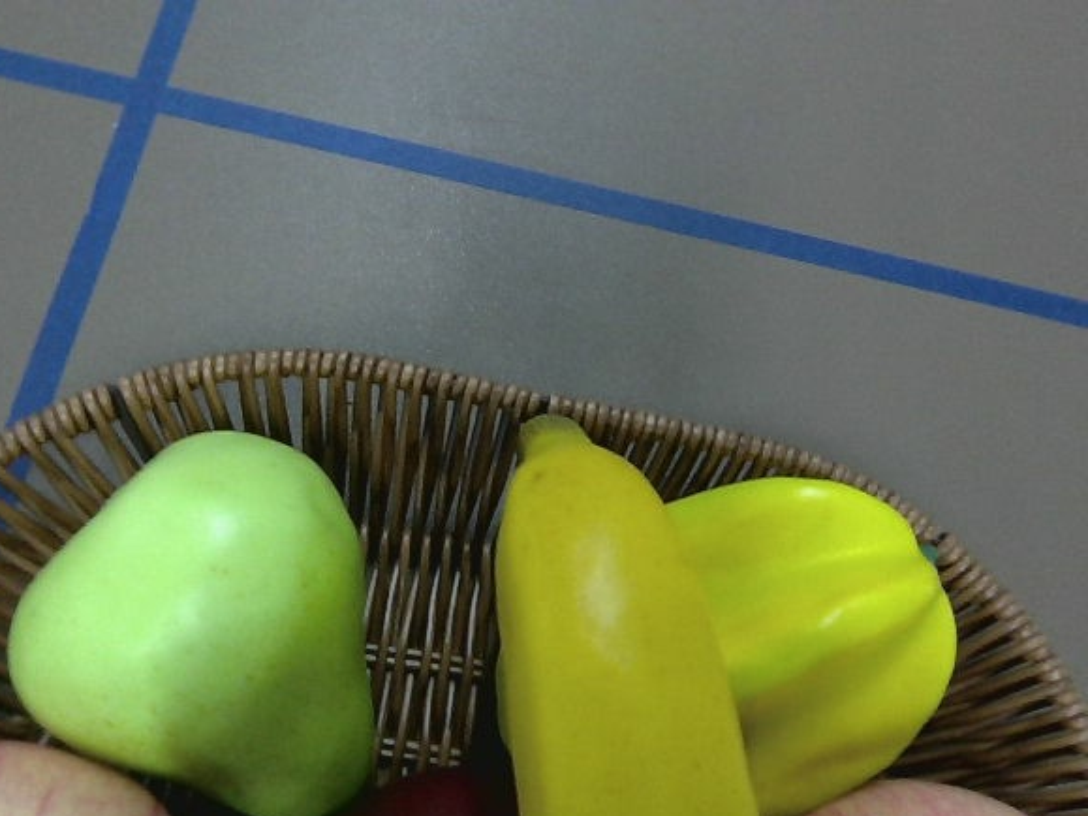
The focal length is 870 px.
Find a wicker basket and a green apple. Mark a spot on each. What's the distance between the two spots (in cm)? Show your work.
Wicker basket: at (414, 440), depth ≈ 22.0 cm
Green apple: at (188, 640), depth ≈ 15.9 cm
Gap in the image plane ≈ 5.2 cm
Depth gap = 22.0 - 15.9 = 6.1 cm
Straight-line distance = sqrt(gap in the image plane^2 + depth gap^2) = sqrt(5.2^2 + 6.1^2) = 8.0 cm
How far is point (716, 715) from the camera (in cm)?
12.6
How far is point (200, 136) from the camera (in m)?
0.269
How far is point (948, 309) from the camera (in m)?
0.286
